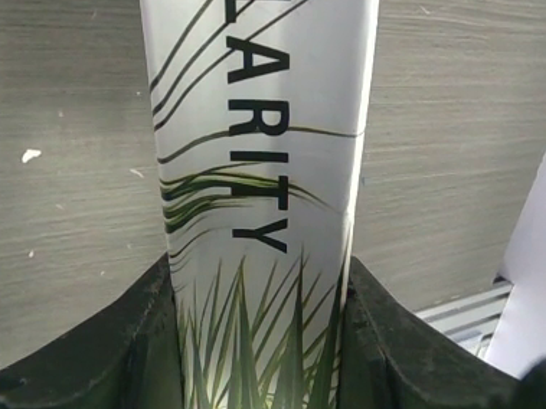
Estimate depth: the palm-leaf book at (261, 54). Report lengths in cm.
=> That's 8.9 cm.
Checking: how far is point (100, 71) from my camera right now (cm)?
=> 33.2 cm or so.
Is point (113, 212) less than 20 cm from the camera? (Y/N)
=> N
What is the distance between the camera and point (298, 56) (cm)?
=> It's 8.9 cm away.
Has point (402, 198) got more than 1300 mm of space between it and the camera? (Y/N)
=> N
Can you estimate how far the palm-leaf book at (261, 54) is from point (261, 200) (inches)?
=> Looks like 1.0 in.
